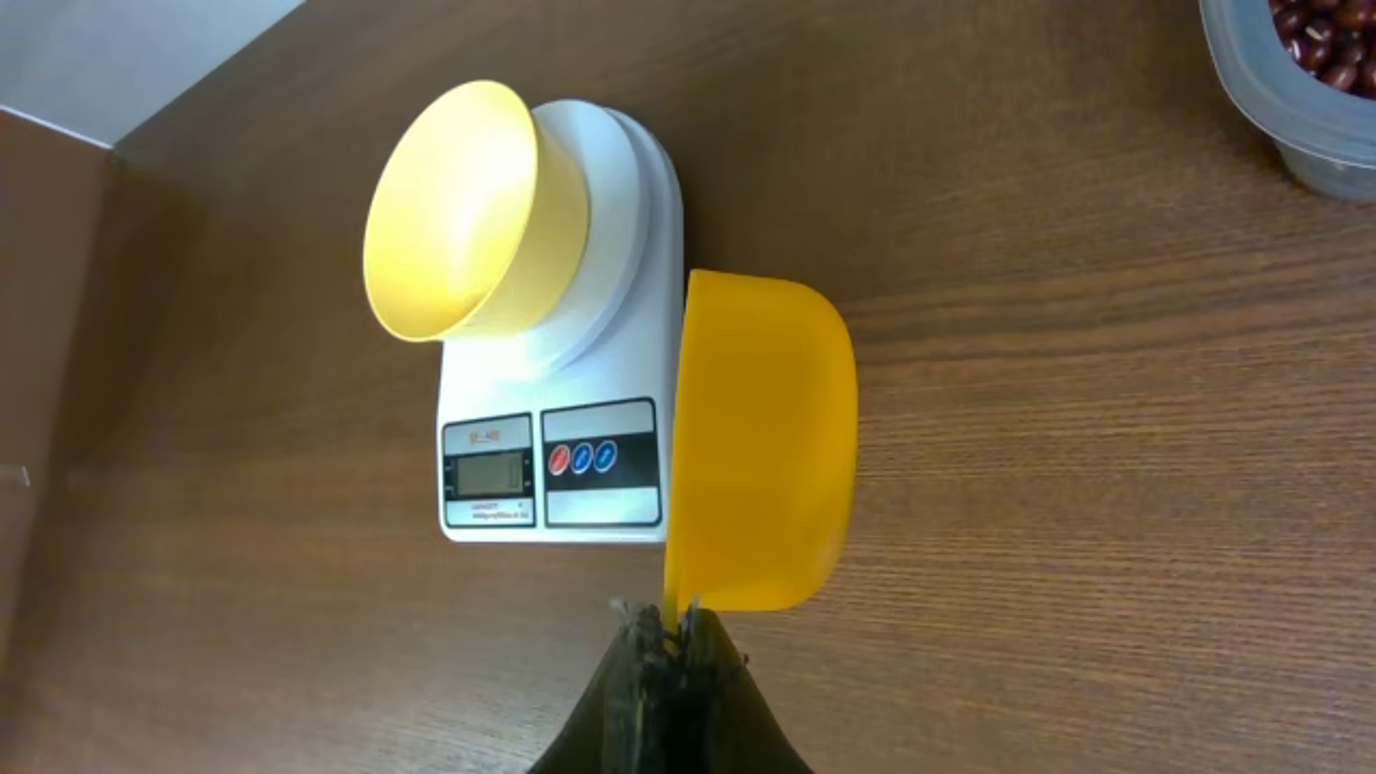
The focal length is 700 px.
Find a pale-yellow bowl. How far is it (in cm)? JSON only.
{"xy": [476, 237], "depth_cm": 35.9}
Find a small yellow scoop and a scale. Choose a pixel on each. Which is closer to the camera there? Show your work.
Small yellow scoop: at (766, 416), depth ≈ 9.7 cm
Scale: at (555, 390), depth ≈ 33.4 cm
Depths: 9.7 < 33.4
Closer to the camera: small yellow scoop
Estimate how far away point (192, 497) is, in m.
0.575
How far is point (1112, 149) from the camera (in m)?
0.242
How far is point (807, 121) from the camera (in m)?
0.313
